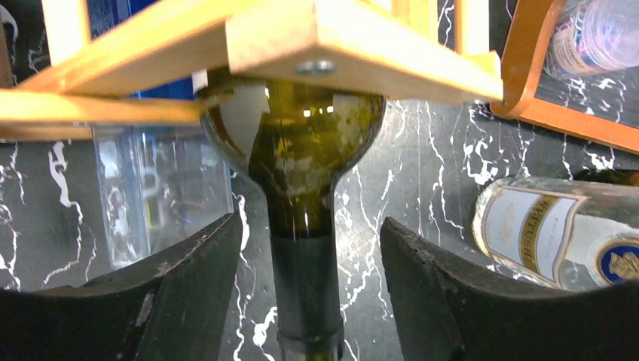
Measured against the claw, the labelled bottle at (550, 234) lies right.
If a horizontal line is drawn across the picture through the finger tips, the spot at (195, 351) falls below it.
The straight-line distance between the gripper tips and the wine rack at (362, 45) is 0.108 m.
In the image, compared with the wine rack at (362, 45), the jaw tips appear lower.
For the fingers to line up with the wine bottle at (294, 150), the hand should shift 0.004 m to the left.
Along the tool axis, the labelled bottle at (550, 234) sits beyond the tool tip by 0.031 m.
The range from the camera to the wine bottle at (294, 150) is 0.110 m.
